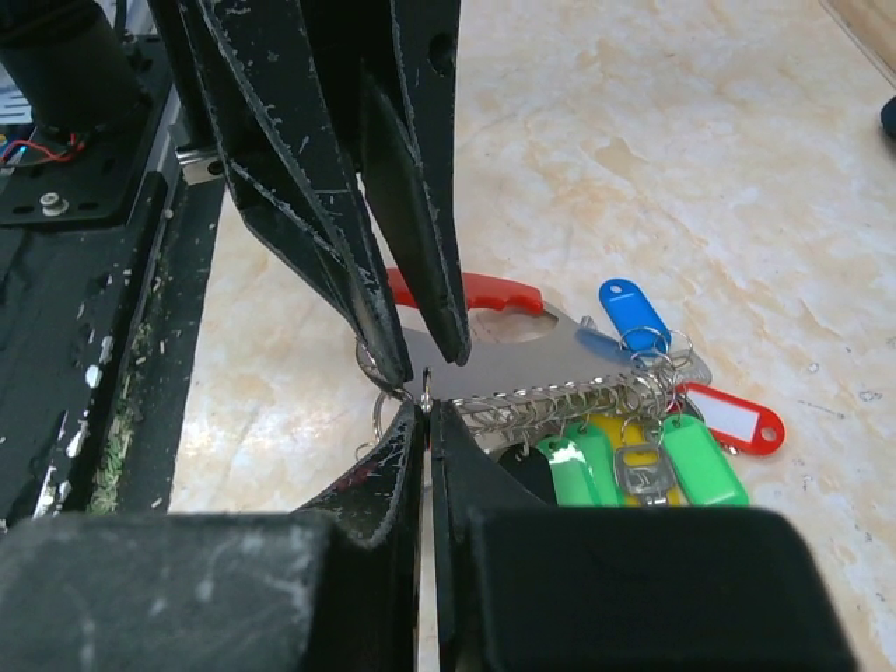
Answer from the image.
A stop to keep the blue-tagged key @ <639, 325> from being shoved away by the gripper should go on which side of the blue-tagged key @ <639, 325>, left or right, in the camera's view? right
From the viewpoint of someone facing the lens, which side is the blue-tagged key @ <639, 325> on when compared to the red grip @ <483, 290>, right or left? left
